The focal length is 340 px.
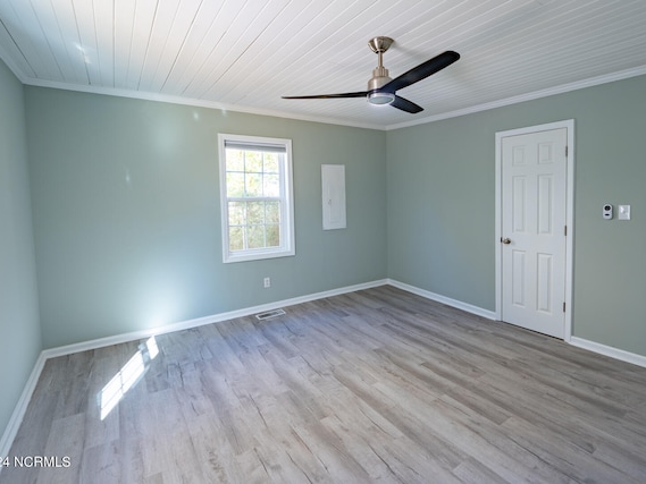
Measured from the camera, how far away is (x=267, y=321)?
13.5ft

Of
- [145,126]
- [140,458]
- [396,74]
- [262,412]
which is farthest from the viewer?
[145,126]

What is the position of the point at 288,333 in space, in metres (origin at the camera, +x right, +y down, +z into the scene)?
(-0.37, 1.00, 3.76)

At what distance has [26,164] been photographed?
9.99 ft

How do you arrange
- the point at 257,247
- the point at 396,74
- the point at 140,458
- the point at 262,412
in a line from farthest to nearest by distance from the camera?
the point at 257,247
the point at 396,74
the point at 262,412
the point at 140,458

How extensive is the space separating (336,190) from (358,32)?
283cm

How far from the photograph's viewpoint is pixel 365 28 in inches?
84.6

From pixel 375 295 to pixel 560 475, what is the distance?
10.9 feet

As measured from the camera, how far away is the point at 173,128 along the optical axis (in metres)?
3.72

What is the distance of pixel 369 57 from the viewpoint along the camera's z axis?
2602 millimetres

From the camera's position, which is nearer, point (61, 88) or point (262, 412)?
point (262, 412)

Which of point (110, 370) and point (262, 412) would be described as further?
point (110, 370)

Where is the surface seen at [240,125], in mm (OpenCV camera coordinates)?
(-980, -1388, 4116)

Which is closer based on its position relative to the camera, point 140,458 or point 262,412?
point 140,458

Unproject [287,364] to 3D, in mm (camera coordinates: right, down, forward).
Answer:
(-312, 1096, 3092)

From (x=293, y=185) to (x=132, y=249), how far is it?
2.02 metres

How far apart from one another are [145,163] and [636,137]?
4.52m

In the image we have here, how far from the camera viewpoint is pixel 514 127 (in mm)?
3683

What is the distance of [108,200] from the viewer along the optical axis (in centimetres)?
346

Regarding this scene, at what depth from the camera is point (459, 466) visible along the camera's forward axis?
1873 mm

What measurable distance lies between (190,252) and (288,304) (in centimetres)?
147

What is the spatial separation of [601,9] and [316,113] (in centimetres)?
309

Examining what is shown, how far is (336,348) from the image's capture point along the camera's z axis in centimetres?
339
